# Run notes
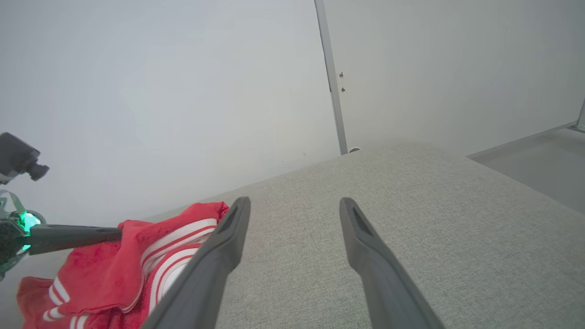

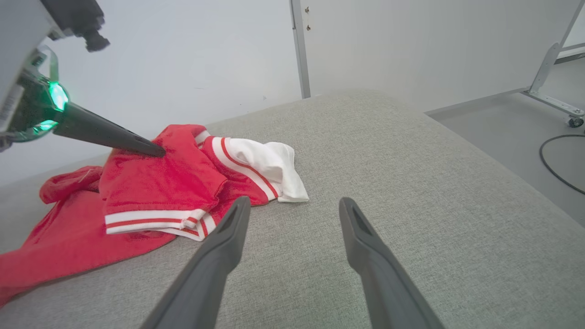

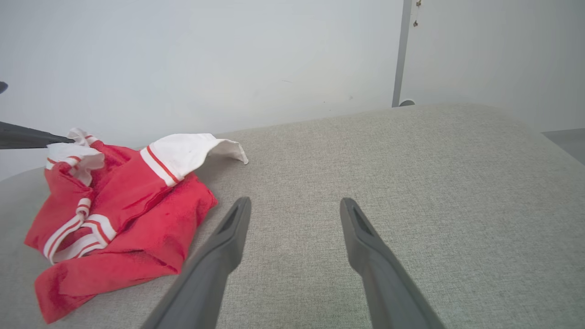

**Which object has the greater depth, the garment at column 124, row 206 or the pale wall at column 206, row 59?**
The pale wall, I'd say.

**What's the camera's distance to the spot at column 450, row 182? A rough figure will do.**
The depth is 242 millimetres.

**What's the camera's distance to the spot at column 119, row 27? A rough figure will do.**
About 442 millimetres from the camera.

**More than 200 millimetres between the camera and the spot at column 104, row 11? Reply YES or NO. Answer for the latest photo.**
YES

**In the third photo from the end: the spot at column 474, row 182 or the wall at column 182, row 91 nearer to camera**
The spot at column 474, row 182 is in front.

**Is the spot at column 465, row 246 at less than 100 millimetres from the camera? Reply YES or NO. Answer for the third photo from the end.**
NO

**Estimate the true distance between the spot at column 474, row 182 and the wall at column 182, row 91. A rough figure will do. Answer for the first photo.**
Straight line: 567 millimetres.

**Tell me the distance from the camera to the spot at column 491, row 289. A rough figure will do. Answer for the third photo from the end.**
That's 175 millimetres.

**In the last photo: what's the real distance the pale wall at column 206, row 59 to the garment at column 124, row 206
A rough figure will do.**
About 372 millimetres, straight-line.

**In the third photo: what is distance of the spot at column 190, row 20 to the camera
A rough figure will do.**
It's roughly 442 millimetres from the lens.

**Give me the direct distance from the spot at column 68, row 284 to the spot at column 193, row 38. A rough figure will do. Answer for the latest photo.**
It comes to 456 millimetres.

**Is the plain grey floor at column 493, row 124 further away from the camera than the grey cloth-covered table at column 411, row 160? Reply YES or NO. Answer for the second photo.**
YES

